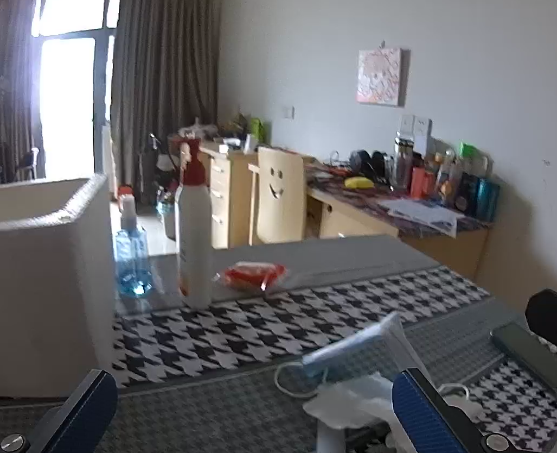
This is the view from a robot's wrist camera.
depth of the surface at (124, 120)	3186 mm
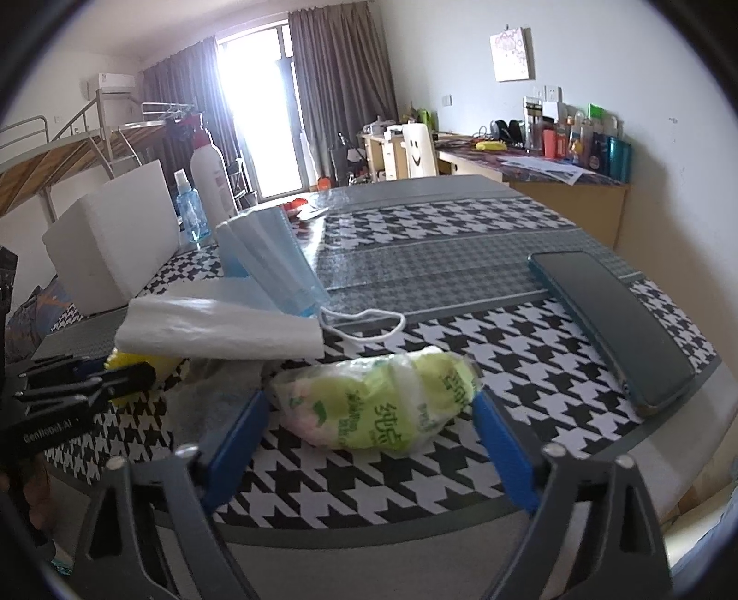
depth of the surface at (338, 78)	2579 mm
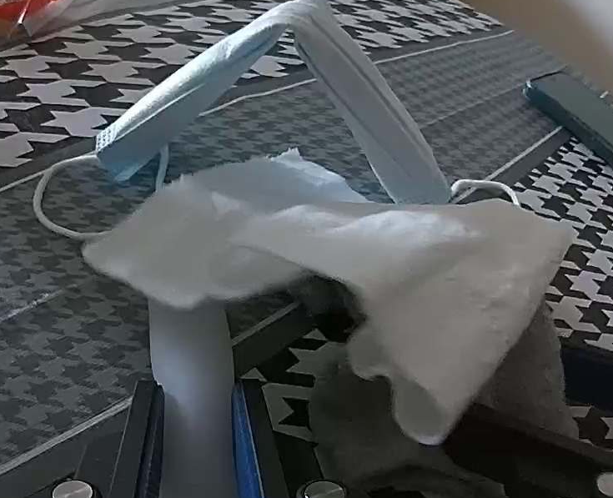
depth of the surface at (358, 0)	379 mm
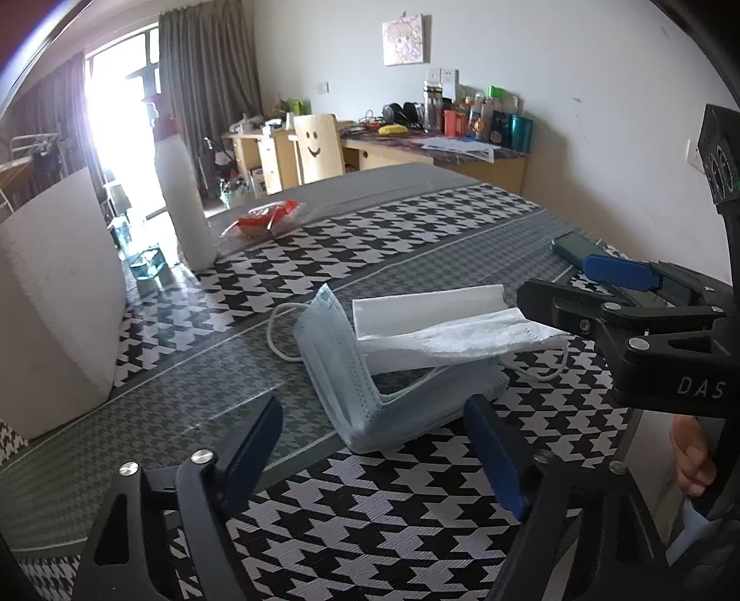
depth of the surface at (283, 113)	2021 mm
